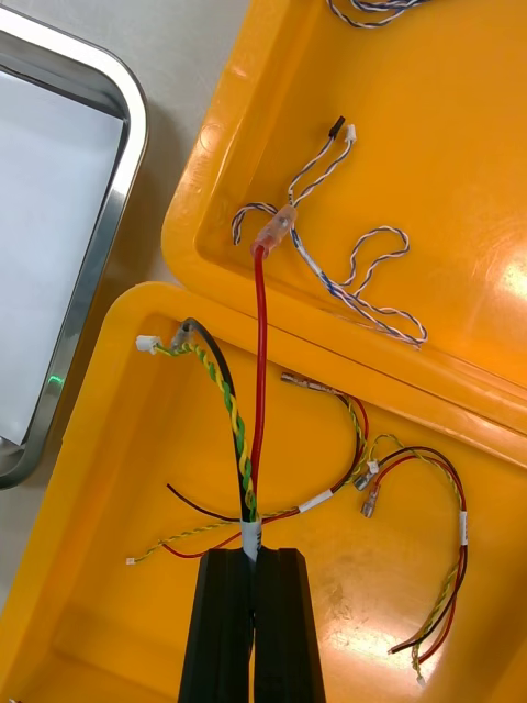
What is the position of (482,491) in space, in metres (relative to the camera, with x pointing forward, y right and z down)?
(0.276, 0.147, 0.090)

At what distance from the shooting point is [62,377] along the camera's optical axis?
247 mm

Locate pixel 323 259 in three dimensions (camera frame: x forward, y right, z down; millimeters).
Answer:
(255, 41, -54)

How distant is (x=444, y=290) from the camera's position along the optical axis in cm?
25.5

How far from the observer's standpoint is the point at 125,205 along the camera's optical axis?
22.9 cm

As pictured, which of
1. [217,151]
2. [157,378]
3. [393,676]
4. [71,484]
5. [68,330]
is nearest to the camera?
[217,151]

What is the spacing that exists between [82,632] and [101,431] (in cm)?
19.5

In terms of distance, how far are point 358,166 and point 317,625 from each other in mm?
301

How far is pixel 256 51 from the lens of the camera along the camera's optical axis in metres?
0.178

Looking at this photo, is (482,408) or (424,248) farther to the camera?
(424,248)

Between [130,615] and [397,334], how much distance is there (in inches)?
10.46

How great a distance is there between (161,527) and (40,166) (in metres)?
0.239

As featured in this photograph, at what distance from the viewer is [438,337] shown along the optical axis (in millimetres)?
260

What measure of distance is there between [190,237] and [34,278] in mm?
128

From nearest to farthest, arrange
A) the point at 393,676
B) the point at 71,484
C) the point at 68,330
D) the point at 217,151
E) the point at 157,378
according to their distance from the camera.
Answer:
the point at 217,151 → the point at 71,484 → the point at 68,330 → the point at 157,378 → the point at 393,676

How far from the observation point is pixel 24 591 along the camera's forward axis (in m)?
0.230

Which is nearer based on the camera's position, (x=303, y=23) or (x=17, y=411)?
(x=303, y=23)

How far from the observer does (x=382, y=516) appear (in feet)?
0.924

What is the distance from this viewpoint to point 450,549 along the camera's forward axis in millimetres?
284

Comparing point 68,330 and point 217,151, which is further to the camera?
point 68,330

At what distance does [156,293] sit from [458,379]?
5.71 inches

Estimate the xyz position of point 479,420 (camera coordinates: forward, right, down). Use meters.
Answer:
(0.203, 0.106, 0.033)

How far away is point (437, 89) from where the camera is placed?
23.7cm
